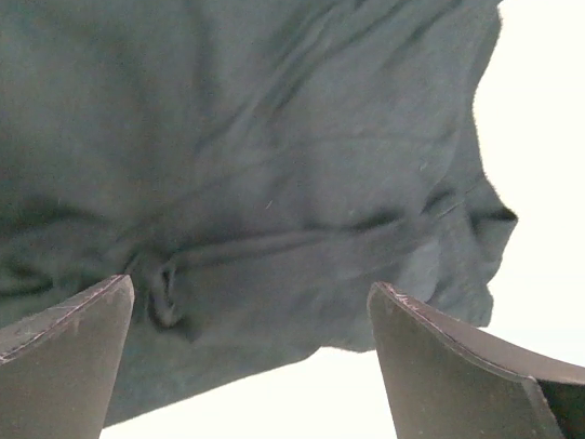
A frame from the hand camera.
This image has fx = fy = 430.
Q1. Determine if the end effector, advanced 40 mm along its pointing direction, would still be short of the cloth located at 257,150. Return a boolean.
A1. True

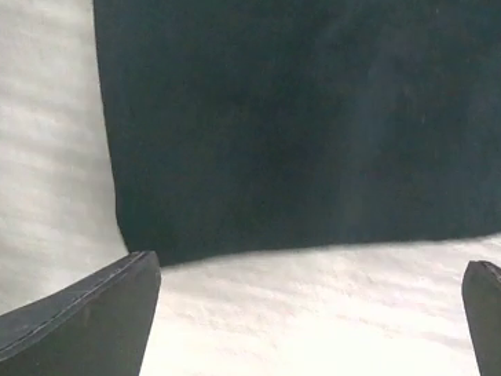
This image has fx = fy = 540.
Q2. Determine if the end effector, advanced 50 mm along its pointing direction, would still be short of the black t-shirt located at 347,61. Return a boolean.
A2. True

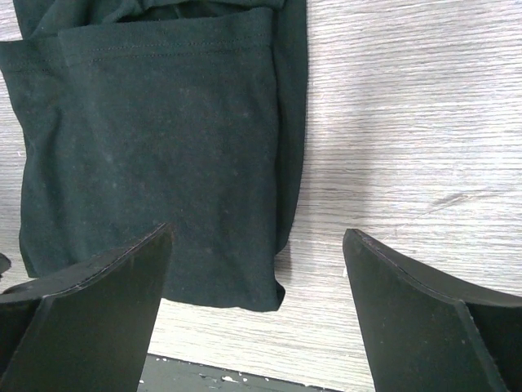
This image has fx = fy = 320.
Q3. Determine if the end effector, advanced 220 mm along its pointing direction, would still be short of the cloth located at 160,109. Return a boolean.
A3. False

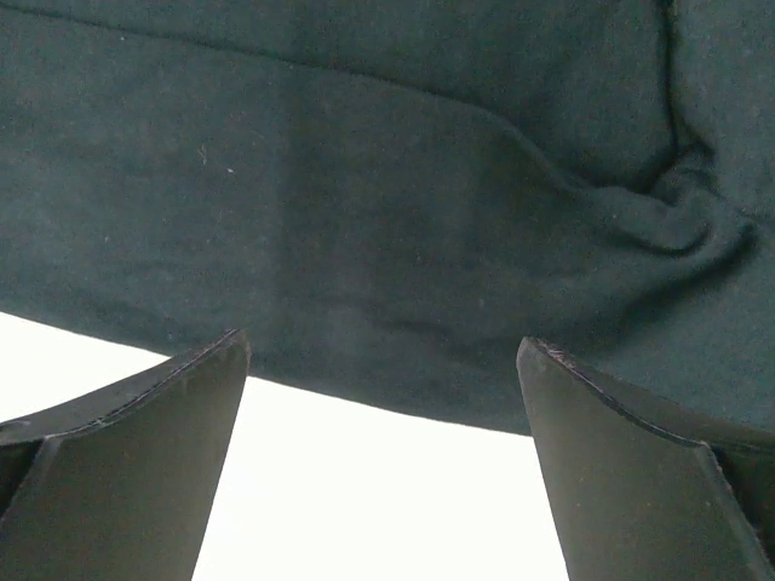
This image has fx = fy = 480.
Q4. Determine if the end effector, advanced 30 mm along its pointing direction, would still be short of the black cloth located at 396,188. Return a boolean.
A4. True

